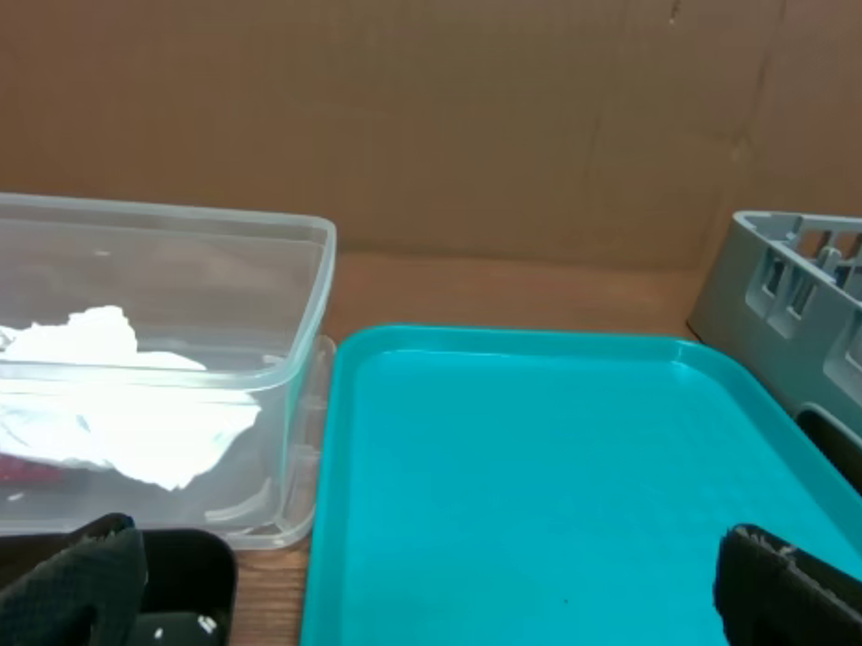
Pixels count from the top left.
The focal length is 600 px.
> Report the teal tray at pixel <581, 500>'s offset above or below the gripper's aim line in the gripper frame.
down by 15.6 centimeters
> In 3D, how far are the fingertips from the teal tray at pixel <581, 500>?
25.7 centimeters
